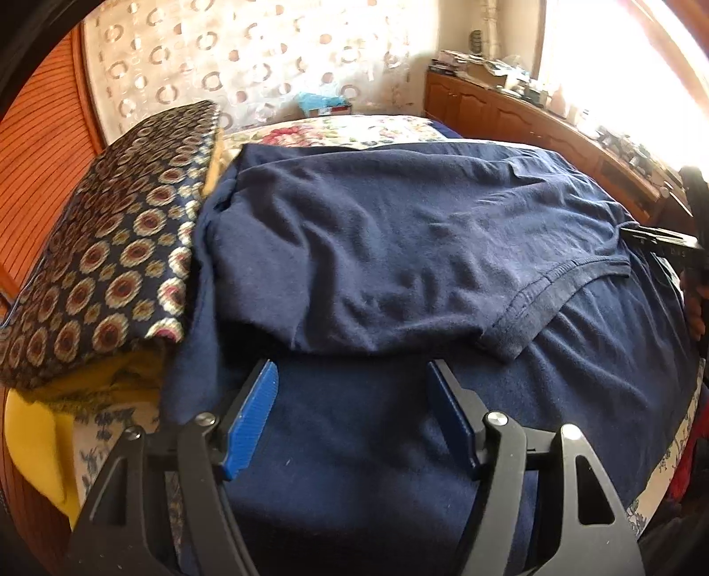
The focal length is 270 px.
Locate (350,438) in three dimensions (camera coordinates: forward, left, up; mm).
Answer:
(94, 1, -55)

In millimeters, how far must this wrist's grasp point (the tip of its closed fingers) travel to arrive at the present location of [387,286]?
43

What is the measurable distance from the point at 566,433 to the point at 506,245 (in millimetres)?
147

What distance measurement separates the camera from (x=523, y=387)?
10.8 centimetres

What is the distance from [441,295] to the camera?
5.40 inches

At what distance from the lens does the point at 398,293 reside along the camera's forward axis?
0.435 ft

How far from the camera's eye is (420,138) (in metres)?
0.997

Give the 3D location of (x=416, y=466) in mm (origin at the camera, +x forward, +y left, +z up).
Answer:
(88, -25, -67)

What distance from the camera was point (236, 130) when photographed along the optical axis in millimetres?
1515

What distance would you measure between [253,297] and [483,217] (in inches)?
6.87

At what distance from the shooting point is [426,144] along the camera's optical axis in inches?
10.98

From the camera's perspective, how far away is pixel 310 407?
103 millimetres

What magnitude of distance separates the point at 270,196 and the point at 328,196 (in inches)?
1.59

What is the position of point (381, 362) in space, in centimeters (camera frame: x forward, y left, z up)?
(11.8, -1.3, -3.0)

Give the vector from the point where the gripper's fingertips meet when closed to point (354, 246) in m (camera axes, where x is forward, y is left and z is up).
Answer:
(0.021, -0.002, 0.062)

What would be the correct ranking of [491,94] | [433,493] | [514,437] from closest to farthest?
1. [514,437]
2. [433,493]
3. [491,94]

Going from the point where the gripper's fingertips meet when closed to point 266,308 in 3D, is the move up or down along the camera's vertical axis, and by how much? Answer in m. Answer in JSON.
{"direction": "up", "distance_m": 0.029}

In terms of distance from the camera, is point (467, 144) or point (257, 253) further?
point (467, 144)

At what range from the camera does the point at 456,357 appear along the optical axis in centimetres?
12.0

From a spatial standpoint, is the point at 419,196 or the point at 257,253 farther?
the point at 419,196

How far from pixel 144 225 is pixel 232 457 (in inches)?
4.60

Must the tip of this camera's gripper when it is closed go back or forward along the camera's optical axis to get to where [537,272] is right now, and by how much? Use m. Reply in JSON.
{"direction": "forward", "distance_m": 0.026}

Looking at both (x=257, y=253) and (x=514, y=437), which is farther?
(x=257, y=253)

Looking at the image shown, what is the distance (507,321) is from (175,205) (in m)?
0.192

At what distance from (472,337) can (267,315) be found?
0.319 ft

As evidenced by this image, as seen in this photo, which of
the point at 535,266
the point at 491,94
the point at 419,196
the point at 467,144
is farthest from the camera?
the point at 491,94

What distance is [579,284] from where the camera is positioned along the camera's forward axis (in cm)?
14.9
